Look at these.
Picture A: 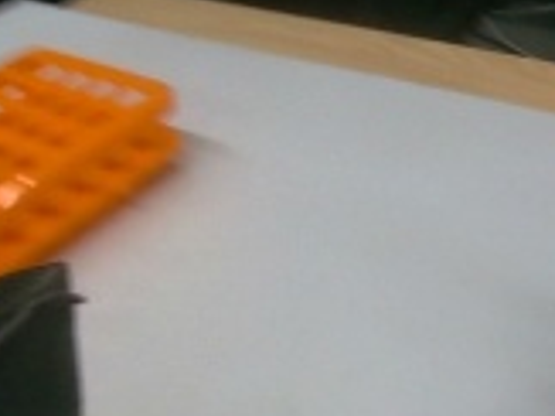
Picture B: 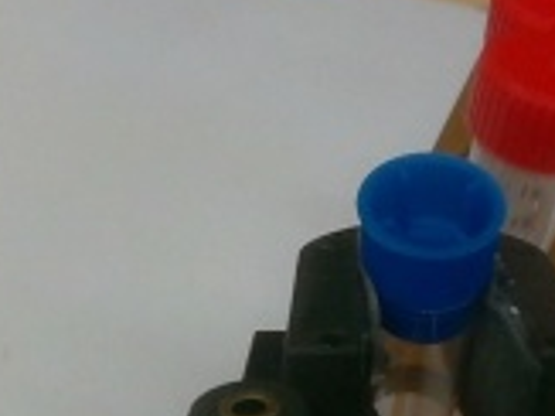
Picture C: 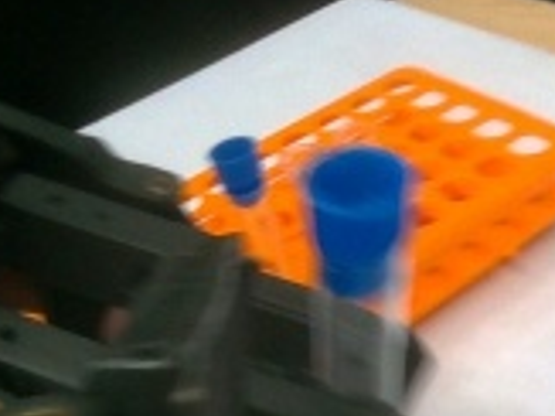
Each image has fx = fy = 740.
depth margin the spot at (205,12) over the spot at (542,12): 590 millimetres
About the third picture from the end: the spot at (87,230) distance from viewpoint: 391 millimetres
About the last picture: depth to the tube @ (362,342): 116 millimetres
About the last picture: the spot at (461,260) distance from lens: 317 millimetres
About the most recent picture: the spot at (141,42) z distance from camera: 1083 millimetres
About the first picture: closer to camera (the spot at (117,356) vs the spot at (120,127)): the spot at (117,356)
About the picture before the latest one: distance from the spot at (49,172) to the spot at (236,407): 230 millimetres
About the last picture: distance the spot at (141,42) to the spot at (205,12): 132 millimetres
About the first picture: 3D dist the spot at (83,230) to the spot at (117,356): 98 millimetres
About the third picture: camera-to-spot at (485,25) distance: 573 millimetres
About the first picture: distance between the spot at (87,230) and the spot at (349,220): 136 millimetres
